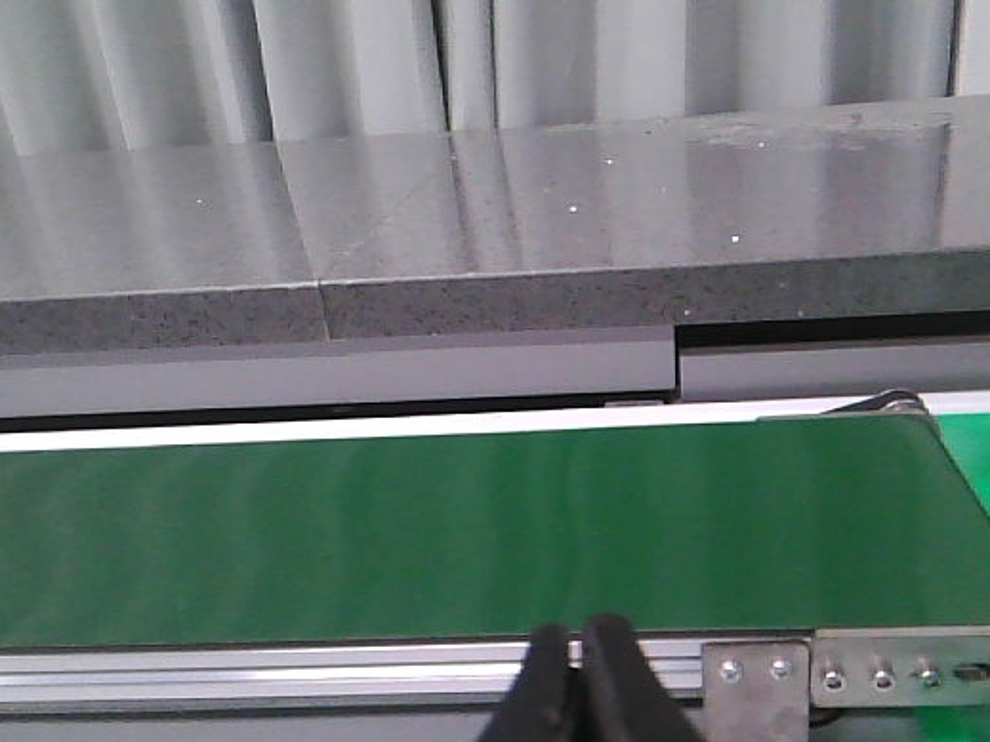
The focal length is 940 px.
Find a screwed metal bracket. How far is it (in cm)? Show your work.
Location: (758, 695)
Edges: (706, 723), (807, 723)
Span in the image = 807 - 706 = 101 px
Actual span ≈ 3.2 cm
Distance = focal length × actual span / span in the image = 940 × 3.2 / 101 = 29.8 cm
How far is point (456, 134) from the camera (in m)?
1.116
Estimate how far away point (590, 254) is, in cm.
60.8
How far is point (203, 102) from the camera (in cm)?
121.8
